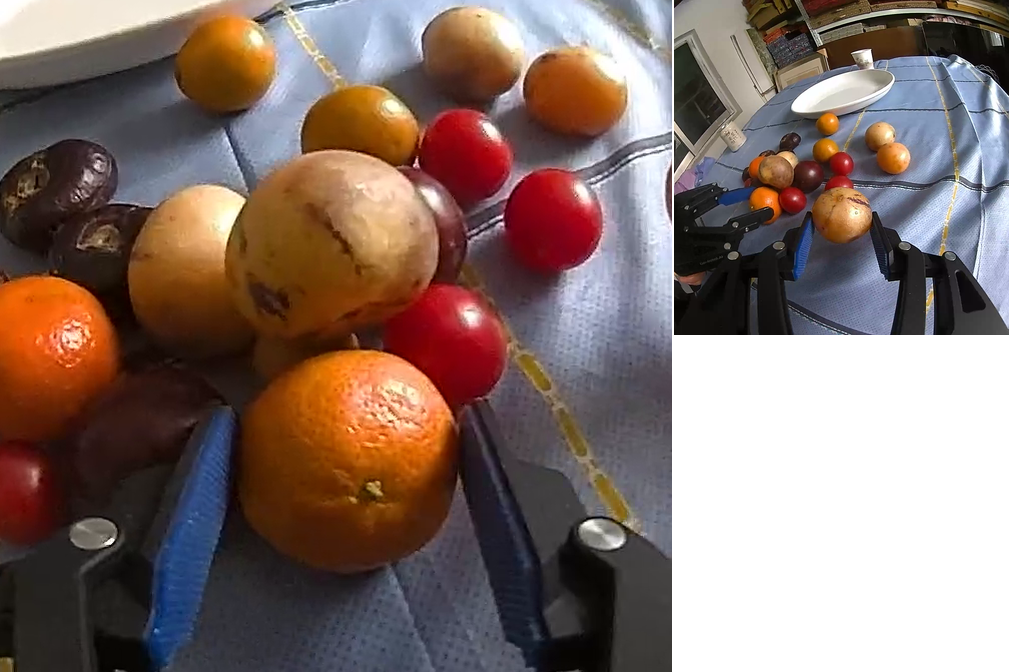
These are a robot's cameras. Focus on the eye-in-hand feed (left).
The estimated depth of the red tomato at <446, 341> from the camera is 5 in.
